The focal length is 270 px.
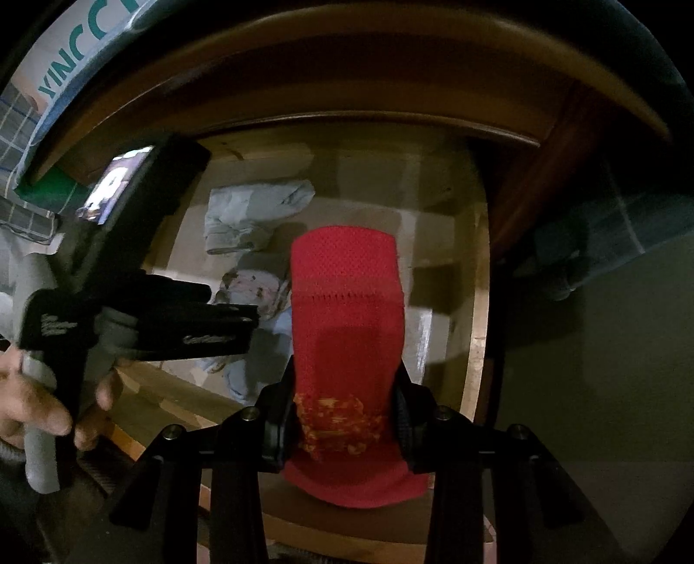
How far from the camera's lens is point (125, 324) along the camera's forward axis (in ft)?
0.254

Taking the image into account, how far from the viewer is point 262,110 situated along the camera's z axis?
0.359ft

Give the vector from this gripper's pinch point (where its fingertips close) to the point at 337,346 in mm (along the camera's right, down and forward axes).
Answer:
(-4, -19, -39)

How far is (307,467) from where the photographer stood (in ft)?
0.288

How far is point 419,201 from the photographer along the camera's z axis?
9.44 inches

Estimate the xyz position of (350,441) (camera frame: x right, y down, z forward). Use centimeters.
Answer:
(0.1, 5.3, 8.6)

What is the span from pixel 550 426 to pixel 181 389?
348mm

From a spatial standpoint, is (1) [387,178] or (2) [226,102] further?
(1) [387,178]

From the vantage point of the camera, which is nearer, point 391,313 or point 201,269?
point 391,313

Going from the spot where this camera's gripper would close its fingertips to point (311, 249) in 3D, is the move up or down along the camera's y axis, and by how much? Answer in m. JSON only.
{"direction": "up", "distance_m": 0.053}

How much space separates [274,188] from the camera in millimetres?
213

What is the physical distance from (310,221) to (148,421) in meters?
0.221

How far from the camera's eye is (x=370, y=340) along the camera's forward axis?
0.091 meters

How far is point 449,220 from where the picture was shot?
0.231 m

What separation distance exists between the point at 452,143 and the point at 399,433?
24.5cm

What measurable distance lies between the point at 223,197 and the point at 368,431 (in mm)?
235

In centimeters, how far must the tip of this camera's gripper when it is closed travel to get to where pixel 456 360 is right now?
8.1

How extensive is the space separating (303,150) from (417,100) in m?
0.209

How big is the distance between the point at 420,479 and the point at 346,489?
31 mm

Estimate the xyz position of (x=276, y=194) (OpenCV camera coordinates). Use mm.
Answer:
(-60, -85, 212)

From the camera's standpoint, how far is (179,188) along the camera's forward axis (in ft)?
0.294

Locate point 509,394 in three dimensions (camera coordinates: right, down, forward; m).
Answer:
(0.183, 0.112, 0.245)

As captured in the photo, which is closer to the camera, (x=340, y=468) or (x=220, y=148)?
(x=340, y=468)

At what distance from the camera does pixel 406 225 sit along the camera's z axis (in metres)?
0.236

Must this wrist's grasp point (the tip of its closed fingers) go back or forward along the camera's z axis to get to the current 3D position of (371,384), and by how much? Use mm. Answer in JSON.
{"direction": "back", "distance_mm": 39}

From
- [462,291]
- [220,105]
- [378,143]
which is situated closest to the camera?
[220,105]

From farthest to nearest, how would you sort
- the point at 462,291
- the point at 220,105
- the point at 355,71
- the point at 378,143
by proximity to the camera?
the point at 378,143, the point at 462,291, the point at 220,105, the point at 355,71
